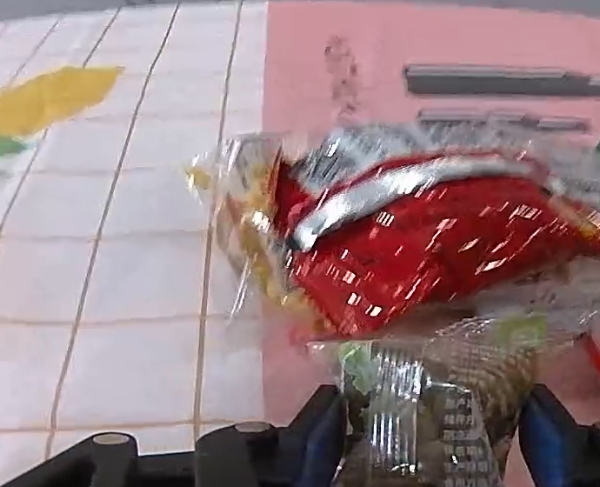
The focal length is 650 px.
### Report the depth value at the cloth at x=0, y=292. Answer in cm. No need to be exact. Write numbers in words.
twenty-five centimetres

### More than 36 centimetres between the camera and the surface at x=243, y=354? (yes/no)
no

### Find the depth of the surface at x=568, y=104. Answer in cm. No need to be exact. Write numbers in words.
thirty-six centimetres

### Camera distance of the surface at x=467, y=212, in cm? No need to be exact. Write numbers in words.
nineteen centimetres

